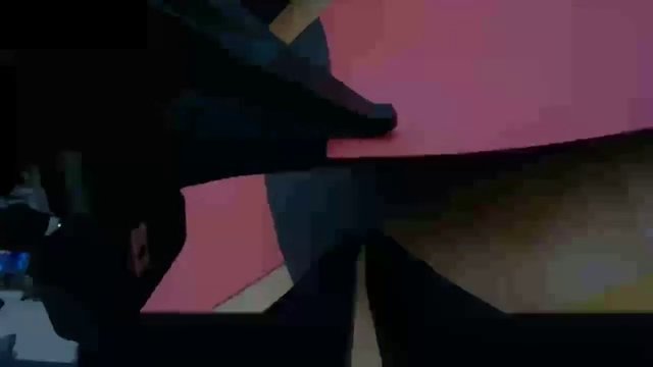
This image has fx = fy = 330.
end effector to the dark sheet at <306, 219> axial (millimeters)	79
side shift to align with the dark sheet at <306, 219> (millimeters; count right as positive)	-23
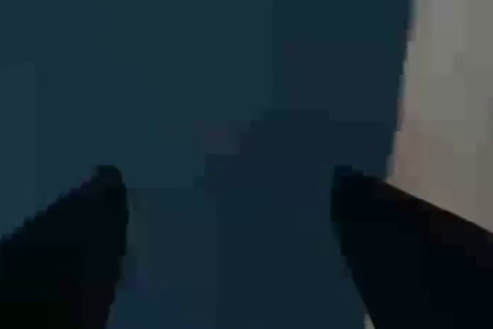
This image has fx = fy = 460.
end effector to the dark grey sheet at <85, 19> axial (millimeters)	77
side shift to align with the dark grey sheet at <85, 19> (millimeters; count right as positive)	-48
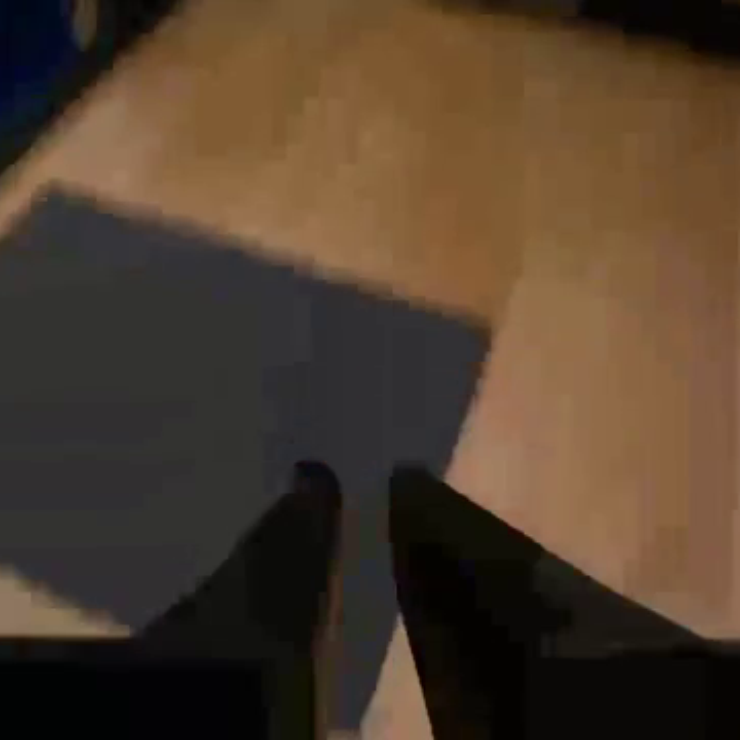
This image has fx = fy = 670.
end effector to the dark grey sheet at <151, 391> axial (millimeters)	223
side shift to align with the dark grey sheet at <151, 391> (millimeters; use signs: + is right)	-87
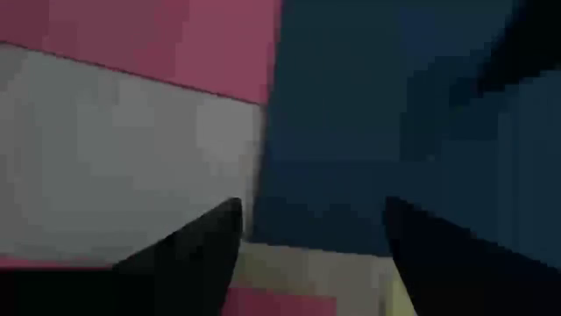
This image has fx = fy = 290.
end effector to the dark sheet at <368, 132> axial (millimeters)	43
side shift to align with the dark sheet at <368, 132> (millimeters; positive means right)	+33
